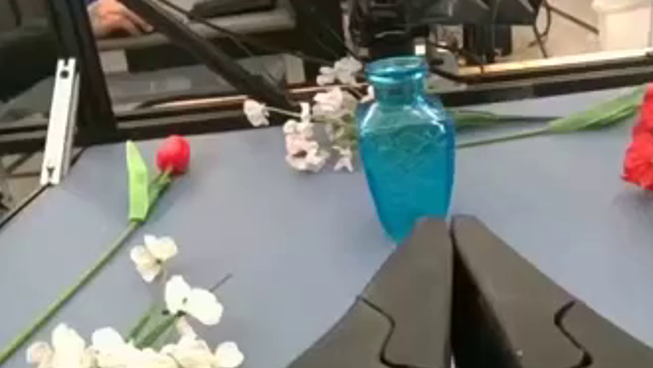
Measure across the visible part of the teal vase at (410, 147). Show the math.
True size ≈ 6.6 cm
Endpoints: (360, 151), (453, 145)
Size in pixels = sqrt((453 - 360)^2 + (151 - 145)^2) = 93 px
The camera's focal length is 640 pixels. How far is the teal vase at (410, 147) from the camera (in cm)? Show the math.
Distance = focal length * true size / size in pixels = 640 * 6.6 / 93 = 45.4 cm
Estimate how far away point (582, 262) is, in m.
0.401
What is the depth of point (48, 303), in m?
0.416
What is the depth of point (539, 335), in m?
0.065
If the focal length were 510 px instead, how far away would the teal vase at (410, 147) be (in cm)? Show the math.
Distance = focal length * true size / size in pixels = 510 * 6.6 / 93 = 36.2 cm
